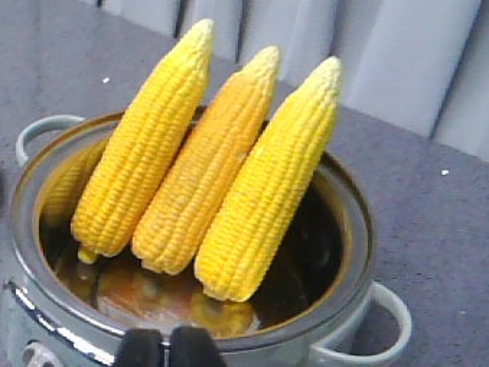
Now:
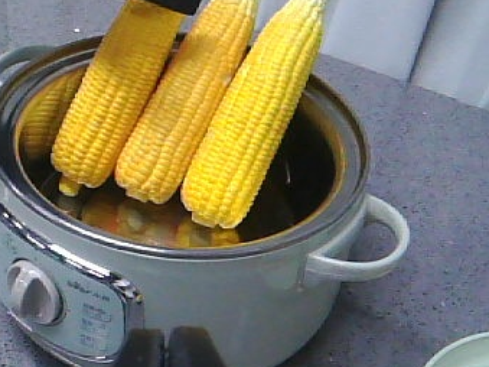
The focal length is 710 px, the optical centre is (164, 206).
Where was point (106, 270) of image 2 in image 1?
[113, 359]
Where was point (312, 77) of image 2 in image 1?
[325, 156]
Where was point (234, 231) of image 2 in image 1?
[246, 303]
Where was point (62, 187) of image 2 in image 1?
[81, 255]
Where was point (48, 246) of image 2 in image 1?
[59, 330]
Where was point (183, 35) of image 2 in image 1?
[202, 110]
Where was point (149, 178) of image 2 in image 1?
[163, 252]
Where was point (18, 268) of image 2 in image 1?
[32, 349]
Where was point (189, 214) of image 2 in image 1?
[202, 286]
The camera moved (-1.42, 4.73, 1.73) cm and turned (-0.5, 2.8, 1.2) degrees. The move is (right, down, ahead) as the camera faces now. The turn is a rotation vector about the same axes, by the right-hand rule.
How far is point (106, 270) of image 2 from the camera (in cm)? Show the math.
Same point in image 1: (113, 359)
Lens distortion: small
Corrected for the turn = (113, 359) rotated by (0.5, -2.8, -1.2) degrees = (81, 355)
Shift in y = 355 - 270 = 85 px
Pixels from centre = 355 - 206 = 149 px
Depth = (focal length * move down - pixels from centre * move ahead) / shift = (710 * 4.73 - 149 * 1.73) / 85 = (3358.3 - 257.77) / 85 = 3100.53 / 85 = 36.5 cm
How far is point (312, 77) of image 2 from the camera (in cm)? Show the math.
Same point in image 1: (325, 156)
Lens distortion: small
Corrected for the turn = (325, 156) rotated by (0.5, -2.8, -1.2) degrees = (288, 147)
Shift in y = 147 - 77 = 70 px
Pixels from centre = 147 - 206 = -59 px
Depth = (focal length * move down - pixels from centre * move ahead) / shift = (710 * 4.73 - (-59) * 1.73) / 70 = (3358.3 - (-102.07)) / 70 = 3460.37 / 70 = 49.4 cm
